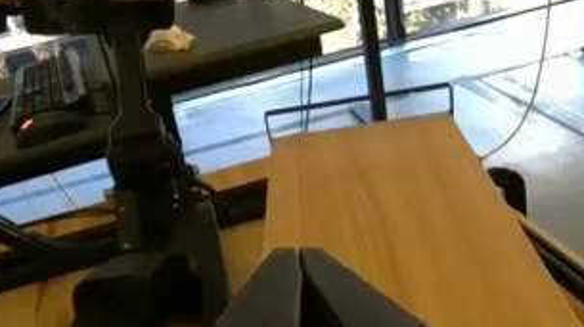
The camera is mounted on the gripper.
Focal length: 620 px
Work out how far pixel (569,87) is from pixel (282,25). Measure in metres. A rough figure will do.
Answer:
2.54 m.
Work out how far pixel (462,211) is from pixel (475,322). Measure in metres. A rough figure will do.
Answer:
0.14 m.
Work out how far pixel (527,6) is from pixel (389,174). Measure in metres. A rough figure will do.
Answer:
3.92 m.
